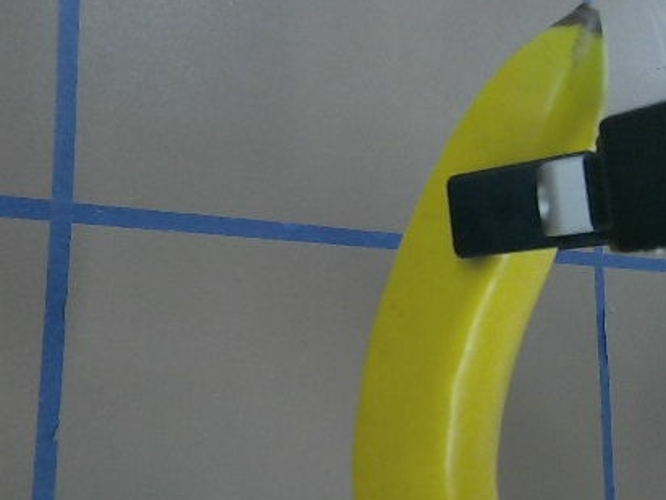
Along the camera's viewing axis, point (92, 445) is 352 millimeters out.
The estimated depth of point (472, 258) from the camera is 201 millimeters.
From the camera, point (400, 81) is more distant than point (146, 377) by 111 millimeters.
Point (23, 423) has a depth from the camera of 335 millimeters.
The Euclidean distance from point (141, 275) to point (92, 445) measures 84 millimeters.
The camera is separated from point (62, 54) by 359 millimeters.
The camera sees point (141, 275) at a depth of 373 millimeters.
